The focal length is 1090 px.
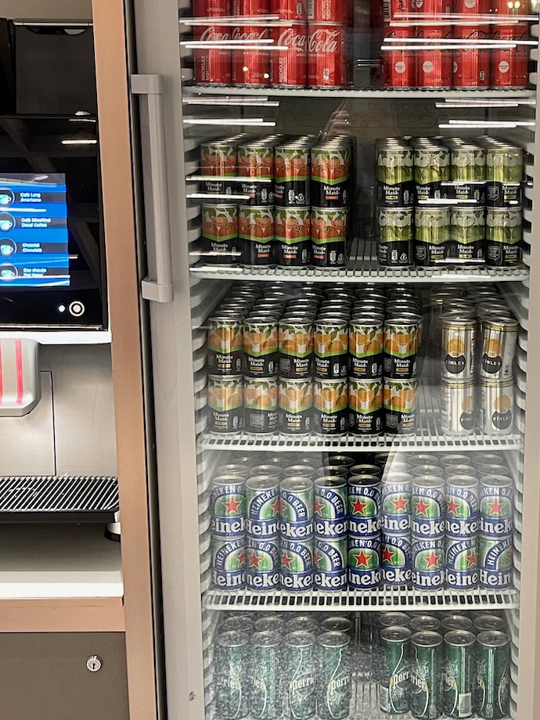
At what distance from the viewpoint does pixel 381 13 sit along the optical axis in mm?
1913

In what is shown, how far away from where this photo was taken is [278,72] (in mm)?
1921

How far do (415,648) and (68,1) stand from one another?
1519mm

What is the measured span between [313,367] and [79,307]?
44cm

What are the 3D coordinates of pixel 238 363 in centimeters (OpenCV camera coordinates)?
(-6, 1, 206)

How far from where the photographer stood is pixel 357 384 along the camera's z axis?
2057 mm

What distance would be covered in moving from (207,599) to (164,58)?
974 millimetres

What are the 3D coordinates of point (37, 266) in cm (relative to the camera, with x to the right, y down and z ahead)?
(-41, -17, 200)

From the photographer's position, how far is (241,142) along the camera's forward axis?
1.97m

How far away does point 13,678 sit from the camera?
2015 millimetres

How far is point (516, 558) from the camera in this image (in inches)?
79.3

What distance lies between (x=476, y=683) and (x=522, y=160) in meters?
1.03

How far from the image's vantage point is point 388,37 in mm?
1901

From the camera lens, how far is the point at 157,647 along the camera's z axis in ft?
6.53

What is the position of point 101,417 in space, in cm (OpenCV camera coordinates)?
(-33, 11, 221)

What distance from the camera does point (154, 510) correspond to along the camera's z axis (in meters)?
1.95

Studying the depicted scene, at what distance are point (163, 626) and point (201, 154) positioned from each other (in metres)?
0.85

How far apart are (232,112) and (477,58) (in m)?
0.47
